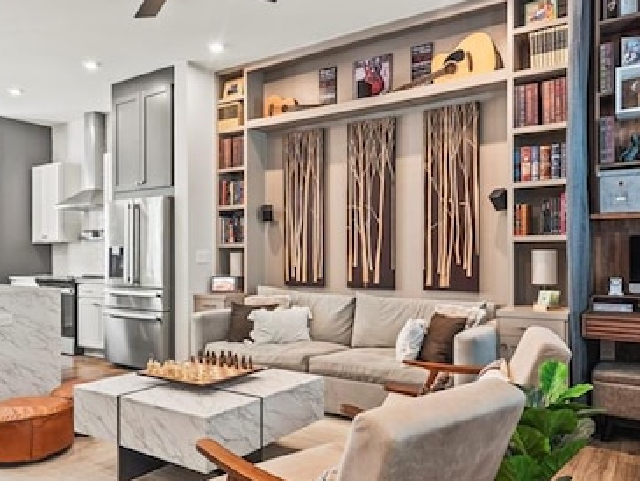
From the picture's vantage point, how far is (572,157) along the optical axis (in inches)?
148

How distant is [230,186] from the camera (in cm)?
585

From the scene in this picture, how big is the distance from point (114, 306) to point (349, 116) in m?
3.09

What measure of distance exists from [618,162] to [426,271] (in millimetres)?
1577

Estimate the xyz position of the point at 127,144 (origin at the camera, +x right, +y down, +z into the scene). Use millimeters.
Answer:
(-2065, -1010, 6092)

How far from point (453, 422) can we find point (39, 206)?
7597mm

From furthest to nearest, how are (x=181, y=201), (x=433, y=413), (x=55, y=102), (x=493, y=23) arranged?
(x=55, y=102), (x=181, y=201), (x=493, y=23), (x=433, y=413)

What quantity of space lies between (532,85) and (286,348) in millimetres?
2611

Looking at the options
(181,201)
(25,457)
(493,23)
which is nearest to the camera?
(25,457)

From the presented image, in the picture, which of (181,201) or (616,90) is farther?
(181,201)

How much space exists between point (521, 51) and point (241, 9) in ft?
6.86

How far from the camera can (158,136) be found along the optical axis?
5821 mm

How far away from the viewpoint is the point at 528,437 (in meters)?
1.86

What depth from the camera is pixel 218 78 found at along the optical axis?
6017 mm

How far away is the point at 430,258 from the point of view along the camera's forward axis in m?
4.82

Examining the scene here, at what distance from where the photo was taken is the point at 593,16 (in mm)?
4129

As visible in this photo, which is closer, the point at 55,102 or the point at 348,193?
the point at 348,193

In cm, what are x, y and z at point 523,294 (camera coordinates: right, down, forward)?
(149, 40, 435)

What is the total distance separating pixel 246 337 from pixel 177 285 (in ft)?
3.95

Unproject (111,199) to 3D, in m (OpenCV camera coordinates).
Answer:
(-2.32, -0.45, 6.28)

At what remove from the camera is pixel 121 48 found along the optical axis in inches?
206

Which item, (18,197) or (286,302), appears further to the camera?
(18,197)

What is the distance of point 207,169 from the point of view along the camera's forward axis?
5.81 meters
